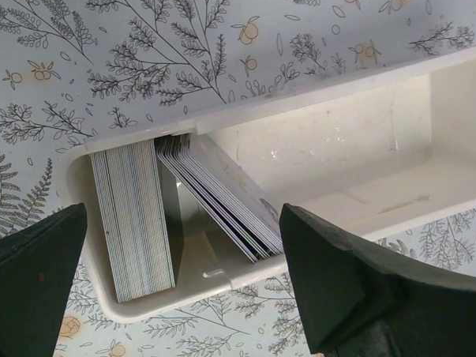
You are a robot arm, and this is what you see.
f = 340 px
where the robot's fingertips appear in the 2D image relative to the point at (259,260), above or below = above
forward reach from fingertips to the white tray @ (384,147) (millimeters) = 95
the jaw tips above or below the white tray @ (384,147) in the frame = below
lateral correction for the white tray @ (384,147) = right
